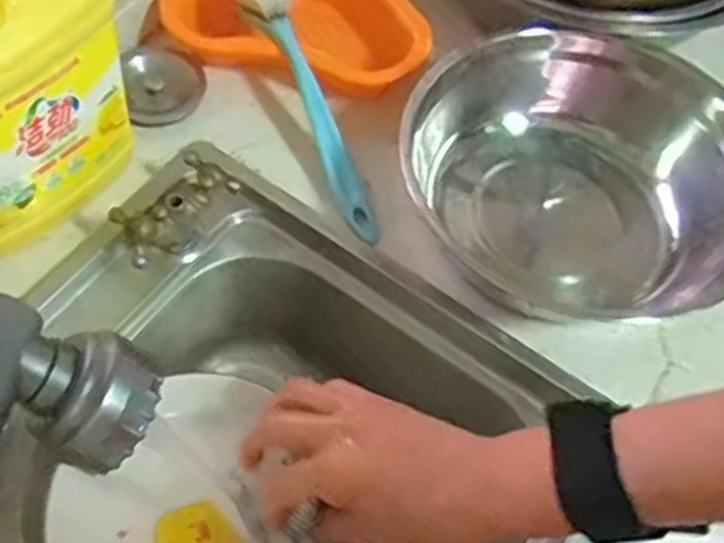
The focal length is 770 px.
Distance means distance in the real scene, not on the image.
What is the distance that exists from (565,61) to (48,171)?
39.2 cm

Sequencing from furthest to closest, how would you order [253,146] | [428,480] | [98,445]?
[253,146] > [428,480] > [98,445]

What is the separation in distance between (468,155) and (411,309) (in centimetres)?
13.0

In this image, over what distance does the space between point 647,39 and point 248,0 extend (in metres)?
0.30

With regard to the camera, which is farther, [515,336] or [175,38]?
[175,38]

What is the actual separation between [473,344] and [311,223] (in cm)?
14.8

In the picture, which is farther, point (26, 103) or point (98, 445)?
point (26, 103)

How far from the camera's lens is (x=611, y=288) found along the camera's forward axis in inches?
24.96

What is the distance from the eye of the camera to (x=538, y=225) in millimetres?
640

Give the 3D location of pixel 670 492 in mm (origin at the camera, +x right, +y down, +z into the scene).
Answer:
(118, 88, 329)

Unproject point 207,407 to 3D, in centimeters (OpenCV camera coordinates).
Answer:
(-9.3, 8.1, 44.7)

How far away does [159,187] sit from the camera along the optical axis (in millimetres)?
600

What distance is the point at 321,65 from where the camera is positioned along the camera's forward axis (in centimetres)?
64.0

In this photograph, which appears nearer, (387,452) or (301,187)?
(387,452)

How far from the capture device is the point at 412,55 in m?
0.66

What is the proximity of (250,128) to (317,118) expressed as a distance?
2.53 inches

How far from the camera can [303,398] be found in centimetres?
40.8

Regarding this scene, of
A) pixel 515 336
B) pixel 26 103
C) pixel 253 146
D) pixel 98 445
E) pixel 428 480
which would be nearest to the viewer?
pixel 98 445

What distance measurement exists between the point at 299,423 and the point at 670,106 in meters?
0.41

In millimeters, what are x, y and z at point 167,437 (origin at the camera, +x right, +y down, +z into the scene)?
(-115, 98, 438)

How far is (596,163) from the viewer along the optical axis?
668 mm

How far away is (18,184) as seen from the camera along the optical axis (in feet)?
1.60

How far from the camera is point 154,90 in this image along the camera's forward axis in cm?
63.9
